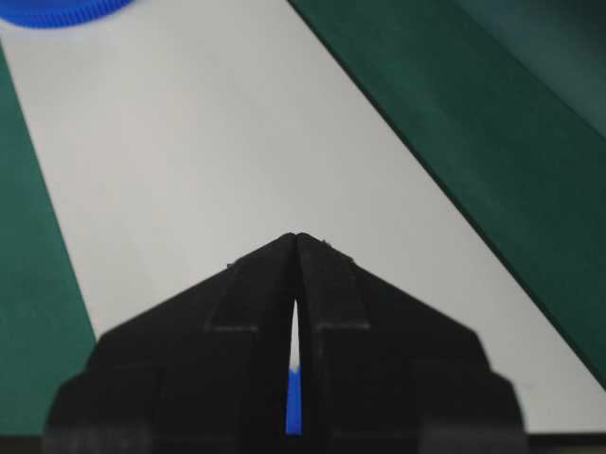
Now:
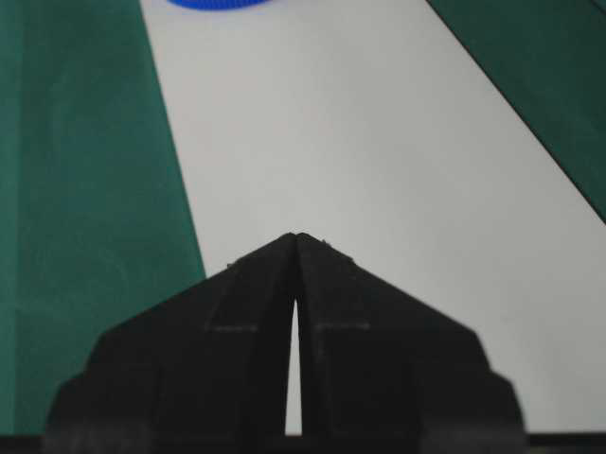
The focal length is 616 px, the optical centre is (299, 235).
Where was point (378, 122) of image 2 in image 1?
[254, 146]
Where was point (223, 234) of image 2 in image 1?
[114, 274]
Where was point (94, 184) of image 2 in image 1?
out of view
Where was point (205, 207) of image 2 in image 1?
[93, 249]
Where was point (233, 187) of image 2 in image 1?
[119, 226]
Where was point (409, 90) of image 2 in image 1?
[281, 112]
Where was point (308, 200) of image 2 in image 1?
[194, 232]
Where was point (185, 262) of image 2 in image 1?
[78, 308]
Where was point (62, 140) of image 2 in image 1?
out of view
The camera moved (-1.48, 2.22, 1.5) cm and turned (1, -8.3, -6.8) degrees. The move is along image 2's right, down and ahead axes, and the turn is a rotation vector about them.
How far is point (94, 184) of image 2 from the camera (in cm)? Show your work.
Match in image 1: out of view, so can't triangulate
Estimated depth ~ 43.6 cm
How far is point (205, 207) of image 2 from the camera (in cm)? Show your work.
Match in image 1: (93, 249)
Lens distortion: small
With the camera's turn undone = (93, 249) rotated by (-1, 8.3, 6.8) degrees = (187, 241)
Disparity in y = 241 - 207 = 34 px
Pixels from centre = 241 - 235 = 6 px
Depth = (focal length * move down - pixels from centre * move ahead) / disparity = (616 * 2.22 - 6 * 1.5) / 34 = (1367.52 - 9) / 34 = 1358.52 / 34 = 40.0 cm
